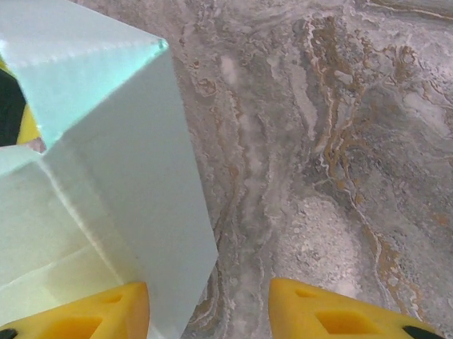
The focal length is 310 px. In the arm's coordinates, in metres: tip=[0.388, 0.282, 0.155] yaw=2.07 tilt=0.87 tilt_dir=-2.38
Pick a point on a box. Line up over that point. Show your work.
Box: pixel (109, 185)
Where the gripper would land: (266, 298)
Offset right in the picture ~ -0.015 m
Offset up in the picture ~ 0.025 m
Picture right, in the arm's axes = (cos(yaw), sin(yaw)) = (cos(2.07), sin(2.07)) = (-0.479, 0.878)
Picture up, in the arm's axes = (-sin(yaw), cos(yaw)) = (-0.878, -0.479)
Move = offset right * picture right + offset up * picture up = -0.015 * (-0.479, 0.878) + 0.025 * (-0.878, -0.479) = (-0.015, -0.025) m
New position = tip + move = (0.388, 0.282) + (-0.015, -0.025) = (0.373, 0.257) m
Distance to move = sqrt((-0.015)**2 + (-0.025)**2) = 0.029 m
Lined up already (within 0.02 m)? 0.029 >= 0.02, so no
